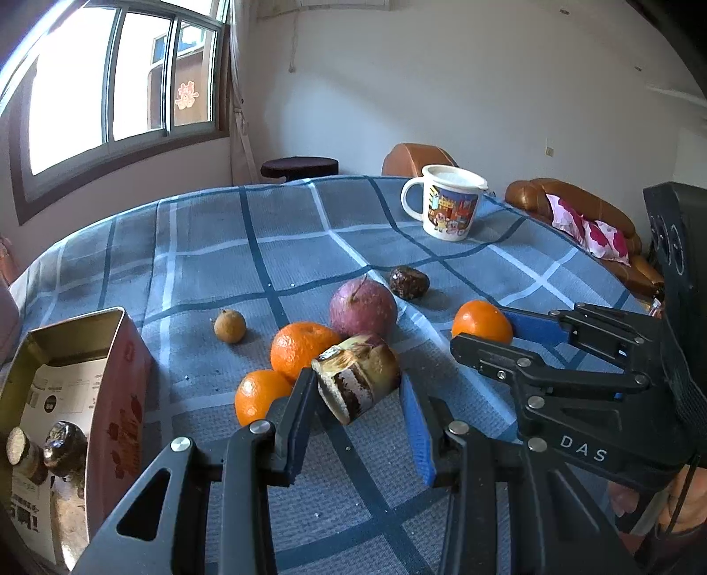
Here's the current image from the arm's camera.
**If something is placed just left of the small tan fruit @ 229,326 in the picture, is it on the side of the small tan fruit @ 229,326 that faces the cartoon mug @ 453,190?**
no

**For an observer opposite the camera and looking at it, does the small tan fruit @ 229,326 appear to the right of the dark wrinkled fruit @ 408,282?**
yes

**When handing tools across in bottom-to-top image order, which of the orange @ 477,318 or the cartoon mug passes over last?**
the cartoon mug

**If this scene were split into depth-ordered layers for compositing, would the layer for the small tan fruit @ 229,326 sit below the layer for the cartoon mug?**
no

